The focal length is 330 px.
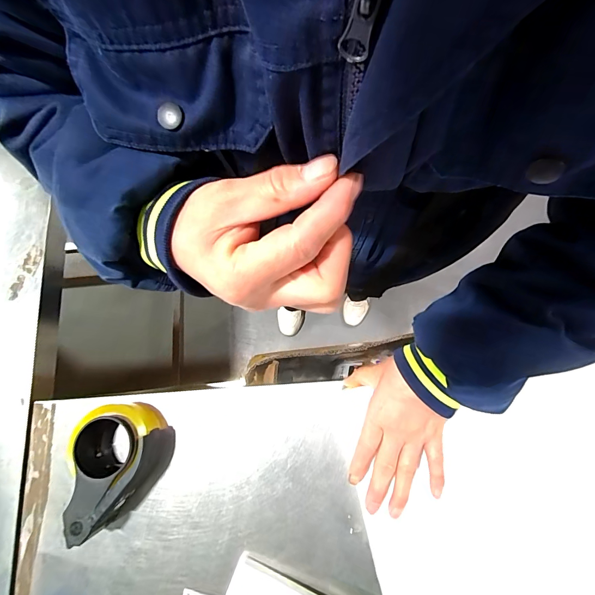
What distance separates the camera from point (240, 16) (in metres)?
0.142

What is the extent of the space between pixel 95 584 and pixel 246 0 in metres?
0.648

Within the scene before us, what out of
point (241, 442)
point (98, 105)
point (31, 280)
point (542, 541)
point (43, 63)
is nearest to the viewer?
point (98, 105)

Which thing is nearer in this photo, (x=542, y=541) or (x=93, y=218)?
(x=93, y=218)

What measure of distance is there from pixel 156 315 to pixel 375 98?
1377 millimetres

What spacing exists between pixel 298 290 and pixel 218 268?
4.3cm

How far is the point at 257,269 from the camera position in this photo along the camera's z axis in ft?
0.520

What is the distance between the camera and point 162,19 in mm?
140

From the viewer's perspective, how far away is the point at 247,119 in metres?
0.171

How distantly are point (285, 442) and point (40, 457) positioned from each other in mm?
367

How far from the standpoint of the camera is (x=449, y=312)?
28.9 cm

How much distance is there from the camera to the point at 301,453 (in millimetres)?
478

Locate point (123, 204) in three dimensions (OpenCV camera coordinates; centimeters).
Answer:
(-9.3, -5.0, 17.6)

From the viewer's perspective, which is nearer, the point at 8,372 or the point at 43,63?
the point at 43,63

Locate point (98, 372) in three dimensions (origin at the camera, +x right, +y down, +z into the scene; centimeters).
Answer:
(-70.2, 26.6, 116.3)

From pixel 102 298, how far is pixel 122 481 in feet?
3.388

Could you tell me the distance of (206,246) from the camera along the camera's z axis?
0.556 ft

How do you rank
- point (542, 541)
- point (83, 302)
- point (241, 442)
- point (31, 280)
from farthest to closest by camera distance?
point (83, 302) → point (31, 280) → point (241, 442) → point (542, 541)

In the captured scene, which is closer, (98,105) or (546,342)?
(98,105)

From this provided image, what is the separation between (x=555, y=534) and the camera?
344mm

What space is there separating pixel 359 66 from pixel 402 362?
0.256 metres

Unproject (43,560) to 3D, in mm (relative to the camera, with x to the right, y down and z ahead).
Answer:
(-350, 363, 455)

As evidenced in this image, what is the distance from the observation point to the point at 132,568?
0.452 m
